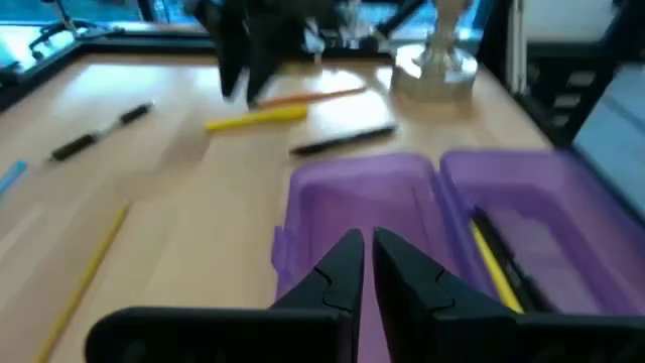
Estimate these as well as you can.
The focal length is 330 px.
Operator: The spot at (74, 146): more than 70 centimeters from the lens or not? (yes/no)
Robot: No.
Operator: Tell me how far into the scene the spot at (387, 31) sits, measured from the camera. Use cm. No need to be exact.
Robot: 57 centimeters.
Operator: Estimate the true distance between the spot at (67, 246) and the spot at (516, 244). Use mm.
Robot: 387 millimeters.
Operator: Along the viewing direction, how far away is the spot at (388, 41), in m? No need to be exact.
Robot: 0.59 meters.
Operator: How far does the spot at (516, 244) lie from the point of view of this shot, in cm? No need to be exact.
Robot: 28 centimeters.
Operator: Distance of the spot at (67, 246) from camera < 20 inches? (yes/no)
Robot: Yes.
